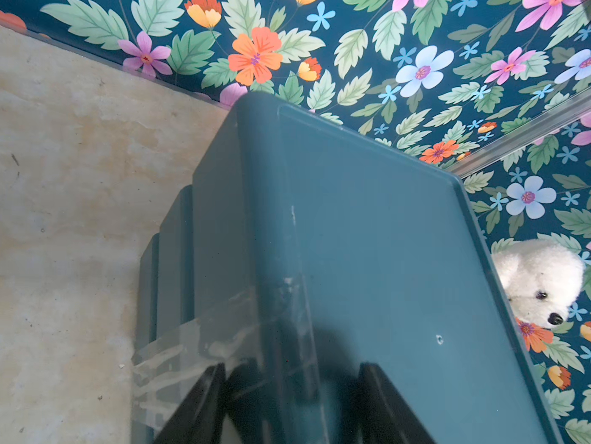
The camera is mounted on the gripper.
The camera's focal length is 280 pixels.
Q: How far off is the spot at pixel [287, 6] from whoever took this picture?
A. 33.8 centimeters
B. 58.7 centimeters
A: A.
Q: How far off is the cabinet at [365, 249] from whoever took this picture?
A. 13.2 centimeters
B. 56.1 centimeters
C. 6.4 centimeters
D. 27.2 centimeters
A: A.
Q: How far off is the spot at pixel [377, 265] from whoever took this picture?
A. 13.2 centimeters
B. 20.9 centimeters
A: A.
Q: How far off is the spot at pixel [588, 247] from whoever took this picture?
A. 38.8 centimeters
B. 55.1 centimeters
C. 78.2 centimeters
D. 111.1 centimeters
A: B.
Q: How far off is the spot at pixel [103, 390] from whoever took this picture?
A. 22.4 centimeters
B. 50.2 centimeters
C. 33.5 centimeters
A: A.
